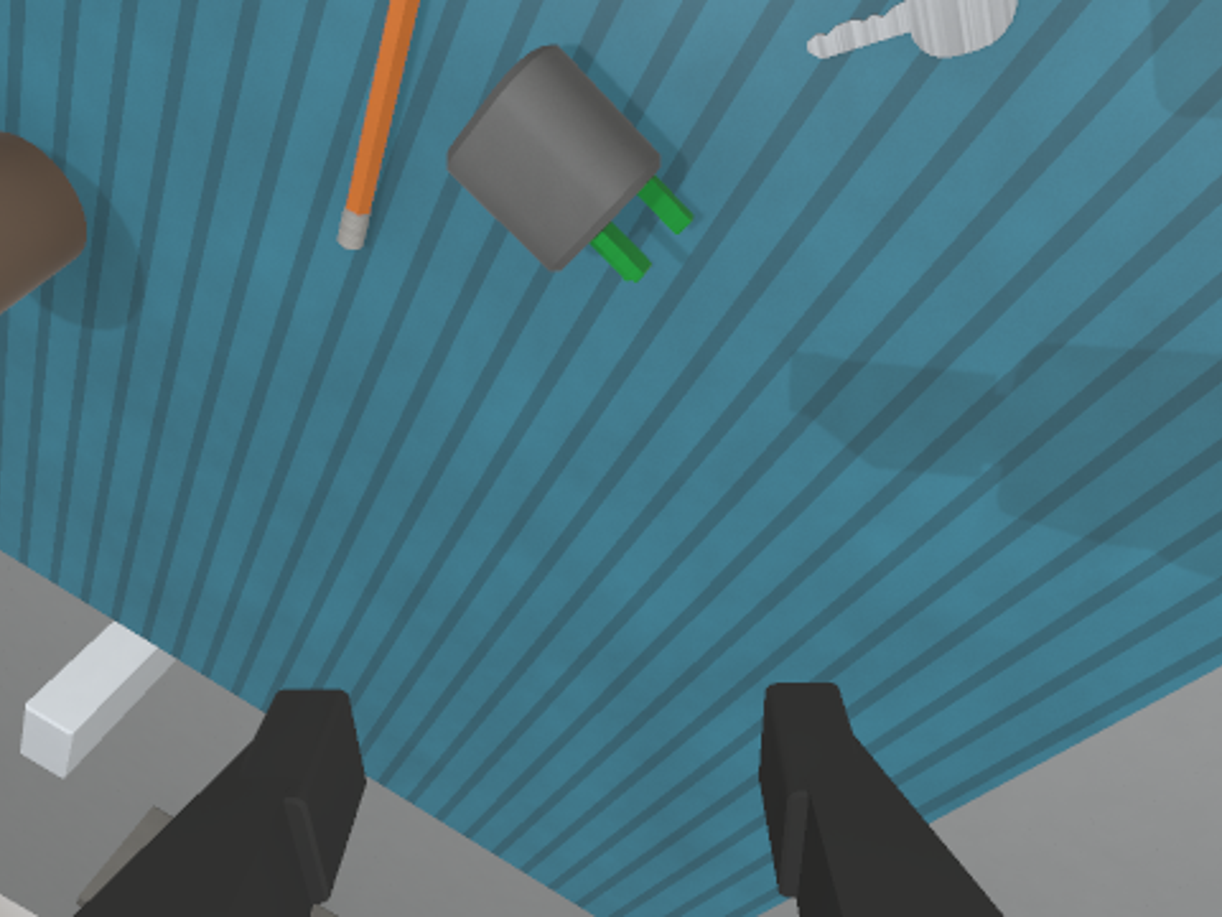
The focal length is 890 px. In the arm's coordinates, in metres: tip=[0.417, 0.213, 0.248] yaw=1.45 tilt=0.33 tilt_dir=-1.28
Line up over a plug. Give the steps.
Plug: at (561, 164)
Spot straight below the gripper: (771, 260)
Error right in the picture ≈ -0.050 m
Error up in the picture ≈ 0.034 m
Picture right, in the arm's axes = (cos(yaw), sin(yaw)) = (cos(1.45), sin(1.45)) = (0.121, 0.993)
Picture up, in the arm's axes = (-sin(yaw), cos(yaw)) = (-0.993, 0.121)
Move = error right * picture right + error up * picture up = -0.050 * (0.121, 0.993) + 0.034 * (-0.993, 0.121) = (-0.040, -0.046) m
Target = tip + move = (0.417, 0.213) + (-0.040, -0.046) = (0.377, 0.167) m
Distance to move = sqrt((-0.040)^2 + (-0.046)^2) = 0.061 m
Lined up already (within 0.02 m)? 0.061 >= 0.02, so no
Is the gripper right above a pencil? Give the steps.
Pencil: at (378, 120)
Spot straight below the gripper: (771, 260)
Error right in the picture ≈ -0.118 m
Error up in the picture ≈ 0.033 m
Picture right, in the arm's axes = (cos(yaw), sin(yaw)) = (cos(1.45), sin(1.45)) = (0.121, 0.993)
Picture up, in the arm's axes = (-sin(yaw), cos(yaw)) = (-0.993, 0.121)
Move = error right * picture right + error up * picture up = -0.118 * (0.121, 0.993) + 0.033 * (-0.993, 0.121) = (-0.047, -0.113) m
Target = tip + move = (0.417, 0.213) + (-0.047, -0.113) = (0.370, 0.100) m
Distance to move = sqrt((-0.047)^2 + (-0.113)^2) = 0.122 m
Lined up (within 0.02 m)? 0.122 >= 0.02, so no
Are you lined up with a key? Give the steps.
Key: at (925, 24)
Spot straight below the gripper: (771, 260)
Error right in the picture ≈ 0.032 m
Error up in the picture ≈ 0.065 m
Picture right, in the arm's axes = (cos(yaw), sin(yaw)) = (cos(1.45), sin(1.45)) = (0.121, 0.993)
Picture up, in the arm's axes = (-sin(yaw), cos(yaw)) = (-0.993, 0.121)
Move = error right * picture right + error up * picture up = 0.032 * (0.121, 0.993) + 0.065 * (-0.993, 0.121) = (-0.061, 0.040) m
Target = tip + move = (0.417, 0.213) + (-0.061, 0.040) = (0.356, 0.253) m
Distance to move = sqrt((-0.061)^2 + 0.040^2) = 0.073 m
Lined up (within 0.02 m)? 0.073 >= 0.02, so no
